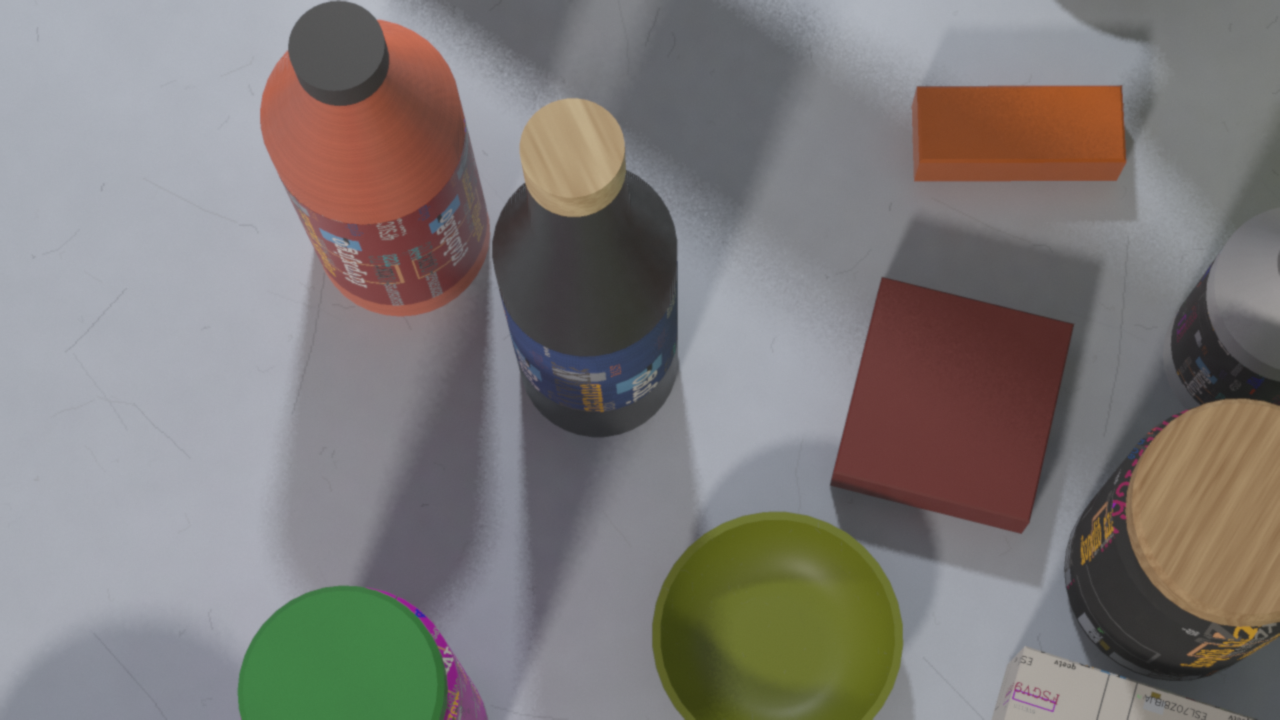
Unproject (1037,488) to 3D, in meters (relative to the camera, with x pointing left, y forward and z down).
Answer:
(-0.148, 0.884, 0.048)

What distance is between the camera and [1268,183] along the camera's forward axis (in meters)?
0.913

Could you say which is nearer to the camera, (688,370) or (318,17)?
(318,17)

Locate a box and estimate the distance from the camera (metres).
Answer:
[952,405], 0.869 metres

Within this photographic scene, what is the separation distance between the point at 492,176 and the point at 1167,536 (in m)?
0.308

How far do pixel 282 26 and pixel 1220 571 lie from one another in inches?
16.70

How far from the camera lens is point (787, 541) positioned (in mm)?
866

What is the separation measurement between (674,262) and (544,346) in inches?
2.11

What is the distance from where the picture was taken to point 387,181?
77.5 cm

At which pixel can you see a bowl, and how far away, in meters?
(777, 624), 0.868 meters

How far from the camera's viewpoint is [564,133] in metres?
0.678

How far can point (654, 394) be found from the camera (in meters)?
0.864

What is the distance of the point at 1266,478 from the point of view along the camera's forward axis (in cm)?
75.5

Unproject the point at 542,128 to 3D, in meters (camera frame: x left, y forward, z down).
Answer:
(0.028, 0.678, -0.066)

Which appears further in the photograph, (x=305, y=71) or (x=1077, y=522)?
(x=1077, y=522)

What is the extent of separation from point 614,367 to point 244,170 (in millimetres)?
205

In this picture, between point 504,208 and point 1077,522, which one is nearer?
point 504,208

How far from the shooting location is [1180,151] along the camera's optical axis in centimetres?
91.7

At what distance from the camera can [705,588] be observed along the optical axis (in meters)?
0.867
